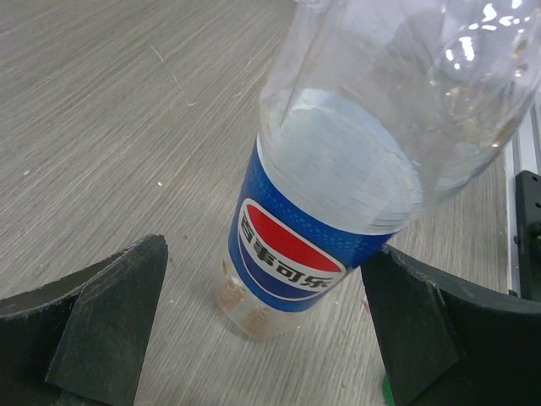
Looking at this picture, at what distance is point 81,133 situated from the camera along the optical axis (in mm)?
261

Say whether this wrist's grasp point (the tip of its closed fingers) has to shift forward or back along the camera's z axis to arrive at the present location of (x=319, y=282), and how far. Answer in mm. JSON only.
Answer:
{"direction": "back", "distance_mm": 20}

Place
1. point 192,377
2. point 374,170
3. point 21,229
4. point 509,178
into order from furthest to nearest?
point 509,178
point 21,229
point 192,377
point 374,170

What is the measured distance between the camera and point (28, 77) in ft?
0.919

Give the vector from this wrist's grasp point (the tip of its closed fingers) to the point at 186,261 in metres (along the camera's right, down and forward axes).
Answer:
(-0.054, 0.020, 0.074)

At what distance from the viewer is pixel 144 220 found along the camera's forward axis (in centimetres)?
23.3

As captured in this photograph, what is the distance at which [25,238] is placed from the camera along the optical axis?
0.207 metres

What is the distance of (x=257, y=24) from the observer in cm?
41.2

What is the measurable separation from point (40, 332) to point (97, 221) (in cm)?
17.4

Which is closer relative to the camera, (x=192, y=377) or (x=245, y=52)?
(x=192, y=377)

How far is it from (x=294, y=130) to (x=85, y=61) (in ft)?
0.989

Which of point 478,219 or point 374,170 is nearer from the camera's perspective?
point 374,170

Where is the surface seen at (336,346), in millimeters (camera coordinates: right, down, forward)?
(42, 92, 214)

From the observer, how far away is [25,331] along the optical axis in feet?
0.205

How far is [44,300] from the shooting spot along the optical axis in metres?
0.079

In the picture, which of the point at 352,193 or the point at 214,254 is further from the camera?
the point at 214,254

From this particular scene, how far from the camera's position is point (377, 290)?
0.129 meters

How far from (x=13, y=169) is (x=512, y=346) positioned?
0.943 feet

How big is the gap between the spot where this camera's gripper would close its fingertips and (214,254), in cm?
9.0

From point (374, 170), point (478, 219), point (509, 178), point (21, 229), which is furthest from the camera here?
point (509, 178)

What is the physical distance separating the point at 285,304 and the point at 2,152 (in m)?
0.233

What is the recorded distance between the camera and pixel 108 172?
24.7cm

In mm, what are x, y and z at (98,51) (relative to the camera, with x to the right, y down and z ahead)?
(-168, -149, 318)

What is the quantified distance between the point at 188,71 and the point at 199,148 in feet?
0.338

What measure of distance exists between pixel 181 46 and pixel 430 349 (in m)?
0.363

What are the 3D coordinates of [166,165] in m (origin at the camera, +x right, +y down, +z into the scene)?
(-0.083, -0.031, 0.263)

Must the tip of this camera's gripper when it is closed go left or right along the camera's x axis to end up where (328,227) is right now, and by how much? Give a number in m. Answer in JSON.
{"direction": "right", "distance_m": 0.021}
